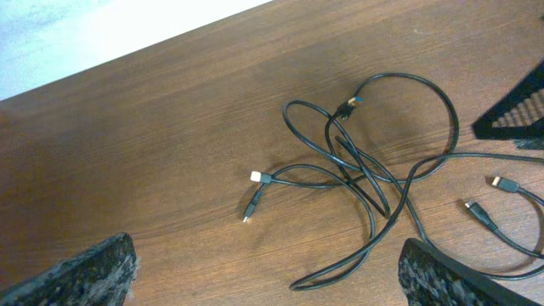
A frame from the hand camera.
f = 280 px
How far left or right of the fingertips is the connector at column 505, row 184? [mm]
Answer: I'd say 311 mm to the right.
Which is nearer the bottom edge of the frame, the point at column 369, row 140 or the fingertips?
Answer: The fingertips are nearer the bottom of the frame than the point at column 369, row 140.
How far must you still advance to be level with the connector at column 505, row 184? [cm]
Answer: The connector at column 505, row 184: 23.9 cm.
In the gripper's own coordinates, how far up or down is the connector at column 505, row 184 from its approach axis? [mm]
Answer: Move 125 mm down.
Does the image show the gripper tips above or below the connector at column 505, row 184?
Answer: In the image, the gripper tips are below the connector at column 505, row 184.
